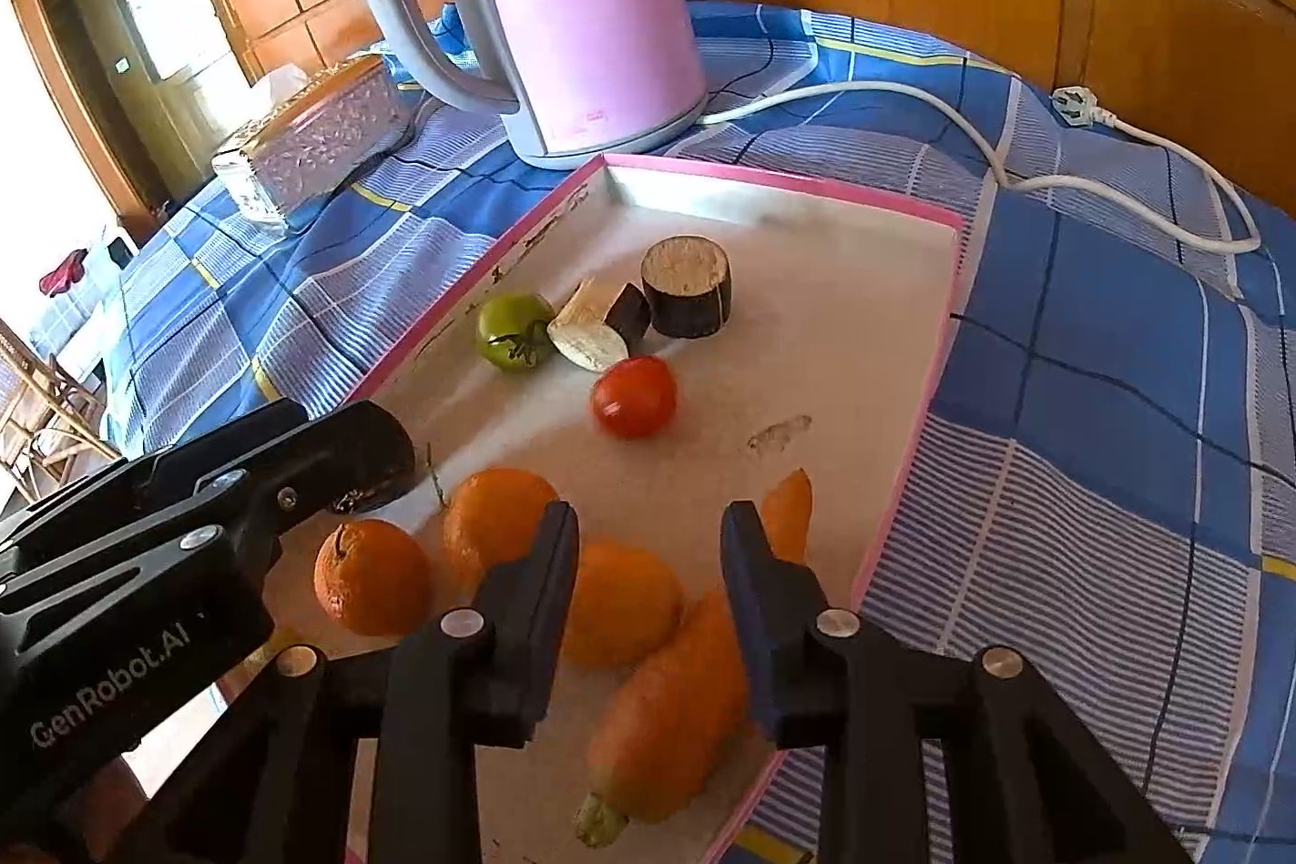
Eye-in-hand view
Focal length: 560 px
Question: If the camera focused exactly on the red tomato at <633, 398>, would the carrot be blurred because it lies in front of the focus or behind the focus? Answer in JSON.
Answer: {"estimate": "in front of the focus"}

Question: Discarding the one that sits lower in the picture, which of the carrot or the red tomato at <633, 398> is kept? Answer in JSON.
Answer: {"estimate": "the red tomato"}

